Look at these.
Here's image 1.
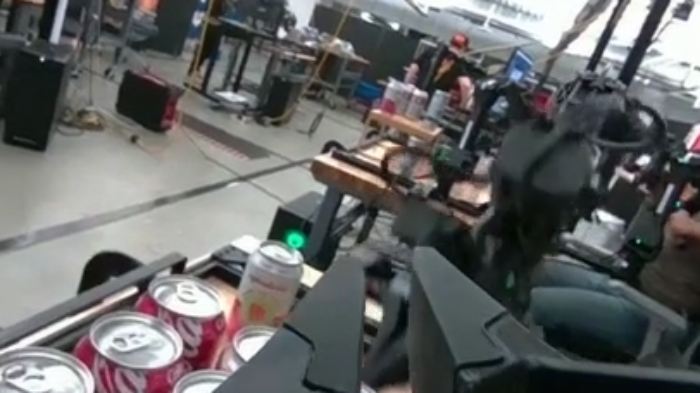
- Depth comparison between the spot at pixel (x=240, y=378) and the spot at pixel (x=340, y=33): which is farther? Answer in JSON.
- {"result": "spot at pixel (x=340, y=33)"}
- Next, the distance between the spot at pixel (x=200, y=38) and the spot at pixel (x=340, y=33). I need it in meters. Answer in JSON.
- {"result_m": 1.41}
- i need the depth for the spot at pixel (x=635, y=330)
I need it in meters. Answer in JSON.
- {"result_m": 1.87}
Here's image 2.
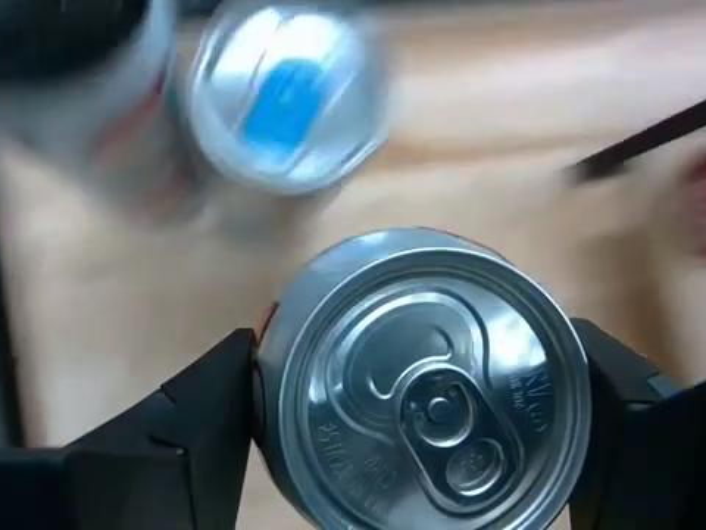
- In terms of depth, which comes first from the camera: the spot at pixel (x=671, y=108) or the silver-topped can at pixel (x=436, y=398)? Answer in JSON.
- {"result": "silver-topped can at pixel (x=436, y=398)"}
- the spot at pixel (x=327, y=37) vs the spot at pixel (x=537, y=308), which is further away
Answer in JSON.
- {"result": "spot at pixel (x=327, y=37)"}
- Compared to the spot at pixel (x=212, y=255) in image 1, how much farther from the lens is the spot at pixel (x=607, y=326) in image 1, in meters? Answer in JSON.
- {"result_m": 1.07}
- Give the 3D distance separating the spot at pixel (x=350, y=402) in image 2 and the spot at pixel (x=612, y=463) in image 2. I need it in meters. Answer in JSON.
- {"result_m": 0.04}
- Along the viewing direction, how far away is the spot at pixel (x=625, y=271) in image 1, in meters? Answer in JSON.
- {"result_m": 1.95}
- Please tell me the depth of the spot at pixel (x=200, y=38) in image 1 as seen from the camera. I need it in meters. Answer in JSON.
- {"result_m": 5.51}
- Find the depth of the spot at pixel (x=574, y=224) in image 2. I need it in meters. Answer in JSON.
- {"result_m": 0.30}
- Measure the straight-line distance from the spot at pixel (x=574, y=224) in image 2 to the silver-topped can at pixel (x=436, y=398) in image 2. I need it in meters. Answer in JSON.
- {"result_m": 0.25}
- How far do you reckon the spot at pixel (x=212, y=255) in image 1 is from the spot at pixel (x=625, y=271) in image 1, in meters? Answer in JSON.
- {"result_m": 1.61}
